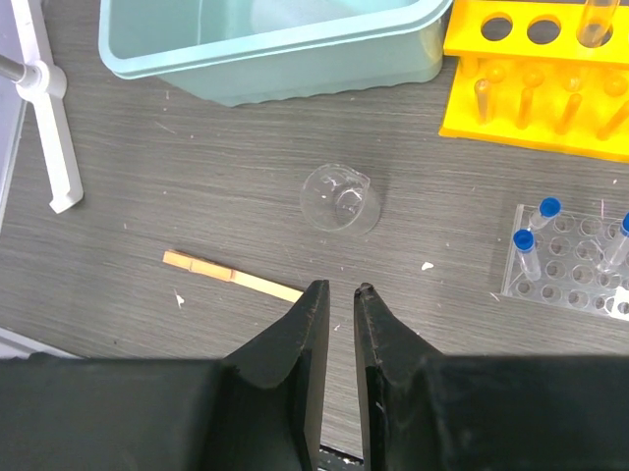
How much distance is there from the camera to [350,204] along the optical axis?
1.382 feet

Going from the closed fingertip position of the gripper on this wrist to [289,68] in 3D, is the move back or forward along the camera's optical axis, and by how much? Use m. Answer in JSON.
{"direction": "forward", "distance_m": 0.207}

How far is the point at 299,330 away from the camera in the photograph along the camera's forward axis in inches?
3.90

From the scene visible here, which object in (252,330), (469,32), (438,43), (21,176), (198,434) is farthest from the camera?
(21,176)

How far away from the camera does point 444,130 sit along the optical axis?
0.380 metres

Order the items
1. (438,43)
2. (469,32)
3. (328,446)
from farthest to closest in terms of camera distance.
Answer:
(328,446) → (438,43) → (469,32)

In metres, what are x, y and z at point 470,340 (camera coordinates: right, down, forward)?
(0.139, 0.094, 0.366)

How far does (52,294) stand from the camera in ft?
1.874

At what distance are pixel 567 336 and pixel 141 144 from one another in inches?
19.86

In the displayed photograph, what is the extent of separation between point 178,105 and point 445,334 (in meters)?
0.397

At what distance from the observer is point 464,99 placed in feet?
1.221

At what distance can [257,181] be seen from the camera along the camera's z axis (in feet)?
1.528

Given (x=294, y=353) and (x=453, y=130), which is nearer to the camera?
(x=294, y=353)

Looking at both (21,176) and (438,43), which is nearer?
(438,43)

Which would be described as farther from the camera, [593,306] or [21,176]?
[21,176]

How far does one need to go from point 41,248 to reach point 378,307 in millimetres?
604

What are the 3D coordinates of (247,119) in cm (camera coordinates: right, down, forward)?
(-7.3, -12.9, 47.8)

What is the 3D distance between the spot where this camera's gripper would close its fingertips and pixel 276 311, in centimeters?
30.3

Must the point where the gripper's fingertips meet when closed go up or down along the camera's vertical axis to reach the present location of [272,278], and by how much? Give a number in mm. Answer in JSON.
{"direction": "down", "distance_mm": 25}

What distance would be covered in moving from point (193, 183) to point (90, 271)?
0.181 meters

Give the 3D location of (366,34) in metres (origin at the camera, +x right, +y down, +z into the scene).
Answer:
(0.035, -0.134, 0.283)

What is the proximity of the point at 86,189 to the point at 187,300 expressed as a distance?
21.1cm

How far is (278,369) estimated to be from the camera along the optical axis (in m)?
0.075

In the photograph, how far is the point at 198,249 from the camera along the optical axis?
0.488m

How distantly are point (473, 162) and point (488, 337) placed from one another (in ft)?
0.517

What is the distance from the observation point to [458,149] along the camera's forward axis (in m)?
0.385

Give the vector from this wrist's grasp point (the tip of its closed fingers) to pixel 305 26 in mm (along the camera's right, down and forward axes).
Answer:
(-15, -163, 145)
